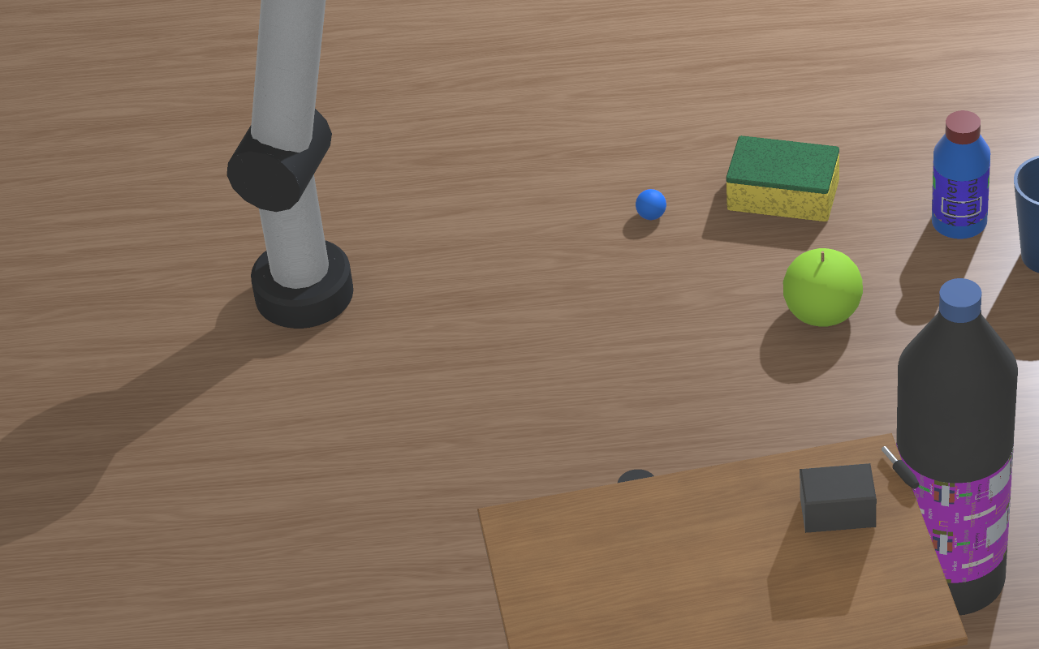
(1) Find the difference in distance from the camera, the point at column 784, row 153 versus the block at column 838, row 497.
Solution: about 70cm
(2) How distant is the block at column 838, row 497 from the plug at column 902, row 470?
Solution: about 7cm
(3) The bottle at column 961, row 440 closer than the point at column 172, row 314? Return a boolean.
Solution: true
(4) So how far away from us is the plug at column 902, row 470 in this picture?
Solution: about 202cm
